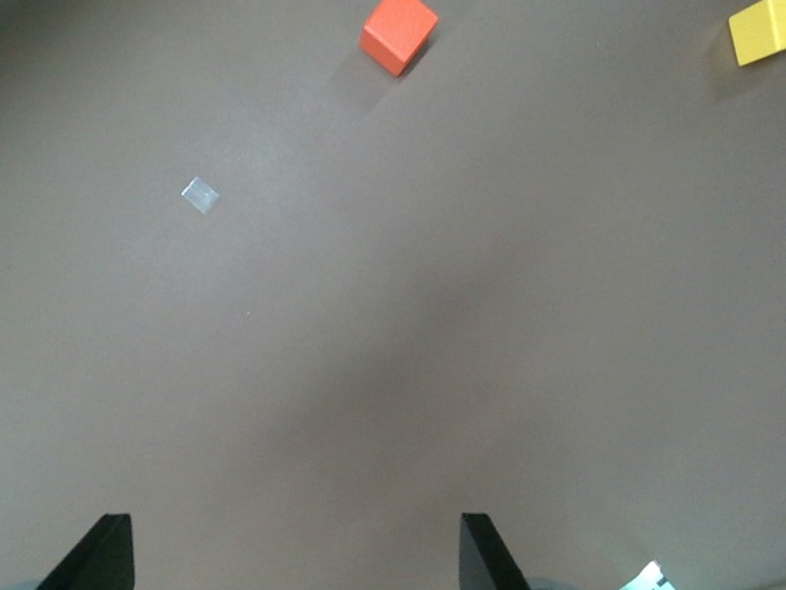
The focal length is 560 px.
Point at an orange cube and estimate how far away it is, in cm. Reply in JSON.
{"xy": [399, 27], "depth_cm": 49.3}
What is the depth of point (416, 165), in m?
0.55
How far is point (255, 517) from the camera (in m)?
0.60
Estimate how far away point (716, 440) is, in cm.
61.4
